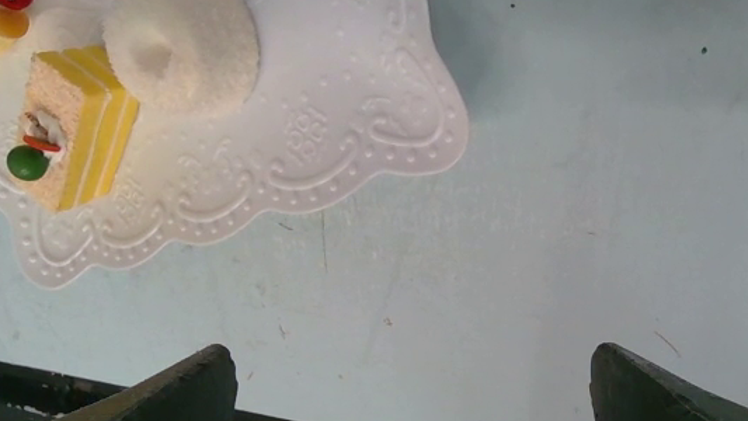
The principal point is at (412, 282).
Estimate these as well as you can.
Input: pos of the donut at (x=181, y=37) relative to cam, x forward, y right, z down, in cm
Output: [21.3, -8.2, -8.7]
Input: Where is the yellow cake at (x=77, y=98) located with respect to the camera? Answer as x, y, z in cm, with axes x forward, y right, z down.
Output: [23.1, -13.0, -7.1]
